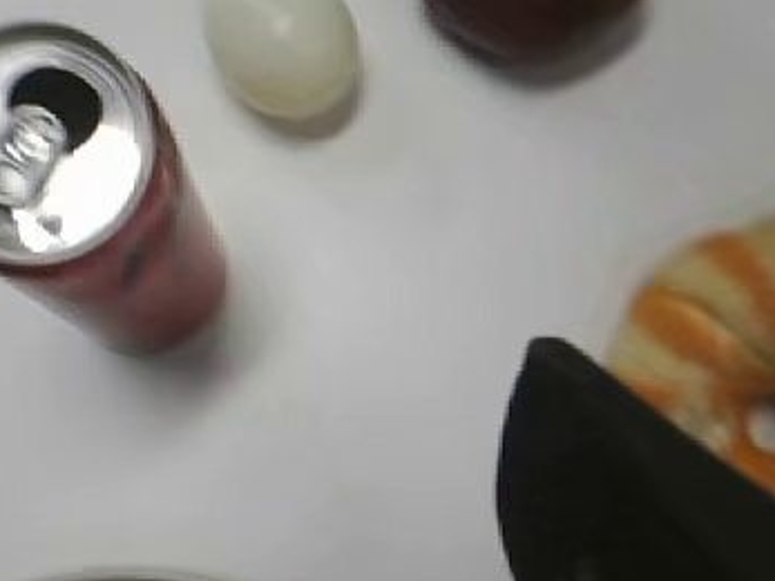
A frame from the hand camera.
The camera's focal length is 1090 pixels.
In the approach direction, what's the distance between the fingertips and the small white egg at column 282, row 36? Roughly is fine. Close to 210 millimetres.
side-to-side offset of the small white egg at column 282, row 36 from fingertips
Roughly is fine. Approximately 22 millimetres right.
